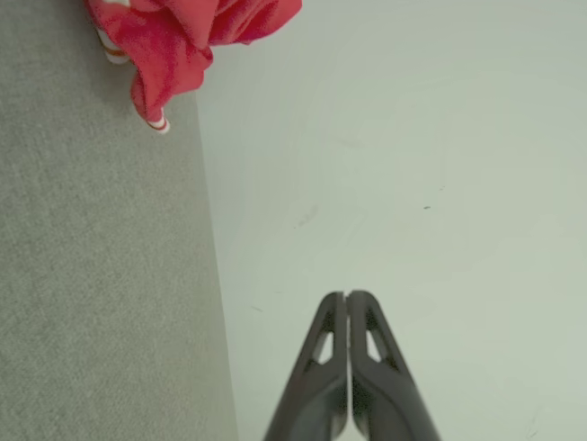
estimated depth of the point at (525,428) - 74.3 cm
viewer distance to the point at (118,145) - 24.3 cm
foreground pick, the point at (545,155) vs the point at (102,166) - the point at (102,166)
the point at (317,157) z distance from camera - 59.9 cm
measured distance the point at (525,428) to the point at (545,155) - 51.7 cm
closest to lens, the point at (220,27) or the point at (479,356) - the point at (220,27)
